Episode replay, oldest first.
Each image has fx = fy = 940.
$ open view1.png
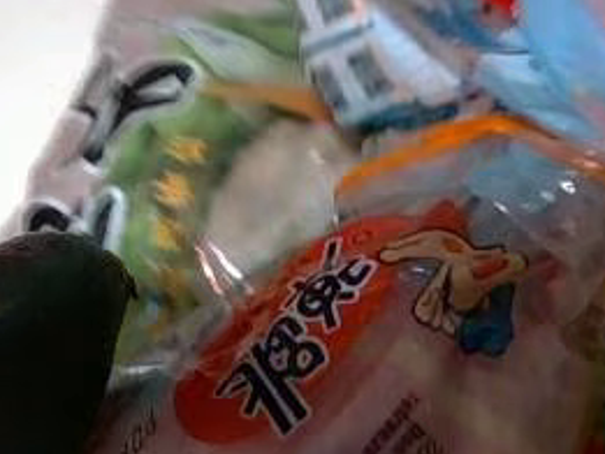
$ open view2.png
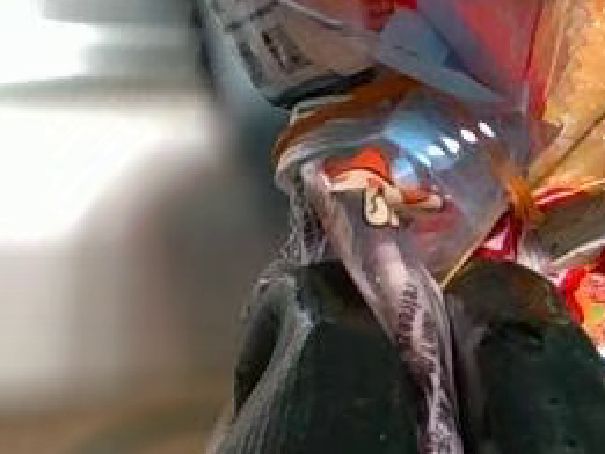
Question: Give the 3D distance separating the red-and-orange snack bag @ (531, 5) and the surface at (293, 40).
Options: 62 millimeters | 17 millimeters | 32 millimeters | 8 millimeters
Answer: 32 millimeters

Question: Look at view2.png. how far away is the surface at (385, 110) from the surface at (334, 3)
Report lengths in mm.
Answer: 13 millimeters.

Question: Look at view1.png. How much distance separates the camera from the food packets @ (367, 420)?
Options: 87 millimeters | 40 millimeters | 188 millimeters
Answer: 87 millimeters

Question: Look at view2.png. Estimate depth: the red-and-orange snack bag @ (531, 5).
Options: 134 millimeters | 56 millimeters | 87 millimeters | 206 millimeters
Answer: 87 millimeters

